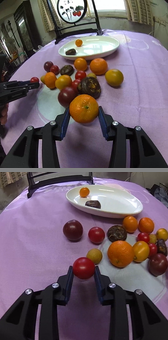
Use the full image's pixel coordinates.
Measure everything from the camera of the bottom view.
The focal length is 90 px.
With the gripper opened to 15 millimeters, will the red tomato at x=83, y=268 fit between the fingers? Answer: no
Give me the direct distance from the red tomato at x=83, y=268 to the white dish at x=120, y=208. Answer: About 9.2 inches apart.
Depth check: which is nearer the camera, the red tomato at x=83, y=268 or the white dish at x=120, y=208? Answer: I'd say the red tomato.
